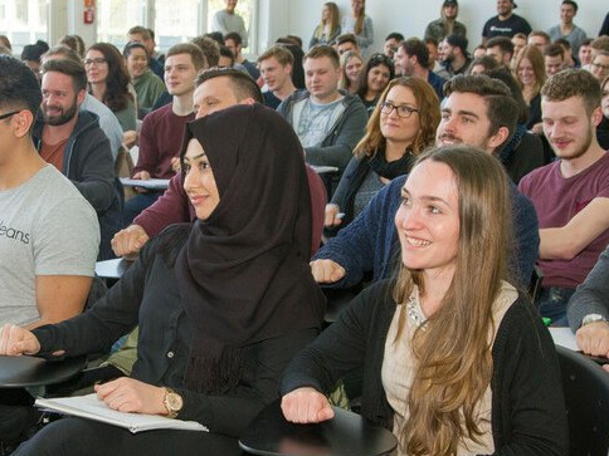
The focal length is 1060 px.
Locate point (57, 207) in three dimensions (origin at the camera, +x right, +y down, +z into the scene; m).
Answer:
(-0.59, -0.05, 2.51)

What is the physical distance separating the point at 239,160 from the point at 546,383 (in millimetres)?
764

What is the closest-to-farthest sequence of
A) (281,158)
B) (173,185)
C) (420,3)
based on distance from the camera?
(281,158) → (173,185) → (420,3)

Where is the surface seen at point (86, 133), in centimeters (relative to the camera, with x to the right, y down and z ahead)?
(-84, -36, 402)

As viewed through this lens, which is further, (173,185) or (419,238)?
(173,185)

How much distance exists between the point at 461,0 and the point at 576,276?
10.8 metres

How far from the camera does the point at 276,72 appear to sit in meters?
6.24

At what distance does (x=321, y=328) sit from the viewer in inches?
89.1

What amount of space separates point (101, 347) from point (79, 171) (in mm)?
1694

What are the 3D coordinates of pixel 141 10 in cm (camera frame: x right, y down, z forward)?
(-214, -286, 1388)

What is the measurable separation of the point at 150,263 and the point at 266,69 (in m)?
4.06

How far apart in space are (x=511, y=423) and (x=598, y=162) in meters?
1.76

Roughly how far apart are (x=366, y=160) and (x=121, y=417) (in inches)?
84.7

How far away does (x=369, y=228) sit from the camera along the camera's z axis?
3022 mm

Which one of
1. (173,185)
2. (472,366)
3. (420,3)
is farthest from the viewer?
(420,3)

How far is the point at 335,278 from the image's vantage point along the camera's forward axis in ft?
9.31

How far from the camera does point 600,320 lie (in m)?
2.44

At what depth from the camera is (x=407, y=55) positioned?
7.11m

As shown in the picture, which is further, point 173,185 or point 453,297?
point 173,185

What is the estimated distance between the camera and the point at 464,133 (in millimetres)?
3183

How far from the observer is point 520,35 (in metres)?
11.4

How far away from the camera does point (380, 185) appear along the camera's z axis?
376cm

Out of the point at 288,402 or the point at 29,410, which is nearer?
the point at 288,402
